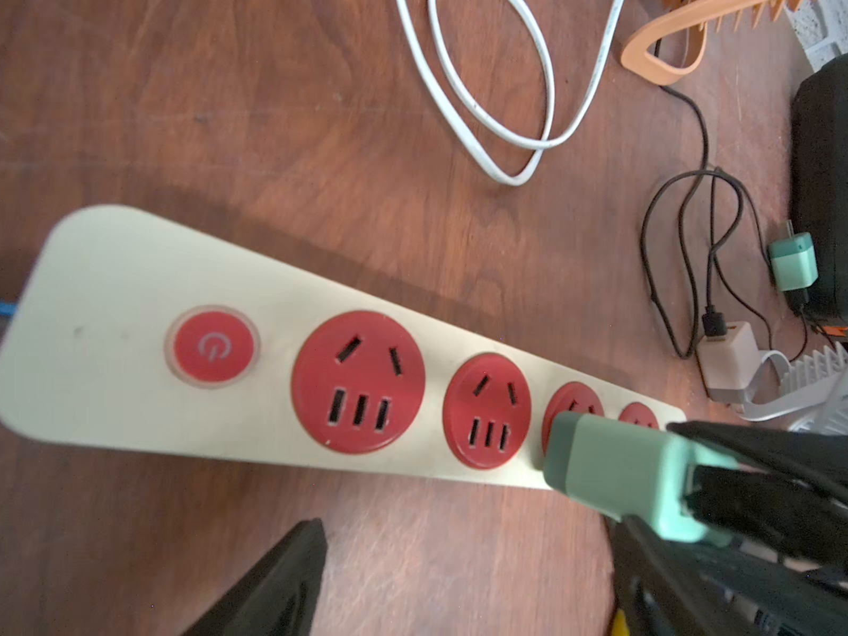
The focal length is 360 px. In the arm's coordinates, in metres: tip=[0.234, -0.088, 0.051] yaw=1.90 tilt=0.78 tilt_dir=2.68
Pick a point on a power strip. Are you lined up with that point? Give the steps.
Power strip: pixel (159, 350)
Spot straight below the gripper: (404, 480)
Error right in the image ≈ -0.067 m
Error up in the image ≈ 0.045 m
Image right, in the arm's axes = (cos(yaw), sin(yaw)) = (cos(1.90), sin(1.90)) = (-0.323, 0.946)
Image up, in the arm's axes = (-sin(yaw), cos(yaw)) = (-0.946, -0.323)
Move = error right × image right + error up × image up = -0.067 × (-0.323, 0.946) + 0.045 × (-0.946, -0.323) = (-0.021, -0.078) m
New position = tip + move = (0.234, -0.088) + (-0.021, -0.078) = (0.213, -0.166) m
Distance to move = √((-0.021)² + (-0.078)²) = 0.081 m
Lined up (within 0.02 m)? 0.081 ≥ 0.02, so no
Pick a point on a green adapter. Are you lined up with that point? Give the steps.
Green adapter: pixel (623, 467)
Spot straight below the gripper: (404, 480)
Error right in the image ≈ 0.054 m
Error up in the image ≈ 0.008 m
Image right, in the arm's axes = (cos(yaw), sin(yaw)) = (cos(1.90), sin(1.90)) = (-0.323, 0.946)
Image up, in the arm's axes = (-sin(yaw), cos(yaw)) = (-0.946, -0.323)
Move = error right × image right + error up × image up = 0.054 × (-0.323, 0.946) + 0.008 × (-0.946, -0.323) = (-0.025, 0.048) m
New position = tip + move = (0.234, -0.088) + (-0.025, 0.048) = (0.209, -0.040) m
Distance to move = √((-0.025)² + 0.048²) = 0.054 m
Lined up (within 0.02 m)? 0.054 ≥ 0.02, so no
